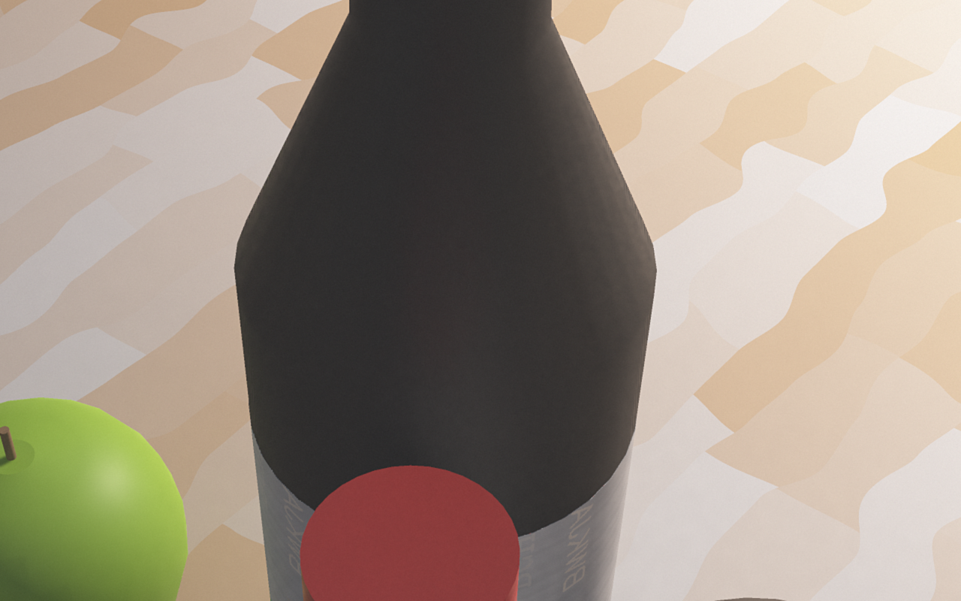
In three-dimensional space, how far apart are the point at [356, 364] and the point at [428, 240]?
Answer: 2.5cm
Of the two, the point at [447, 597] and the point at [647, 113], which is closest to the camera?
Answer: The point at [447, 597]
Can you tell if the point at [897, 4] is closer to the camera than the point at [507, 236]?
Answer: No
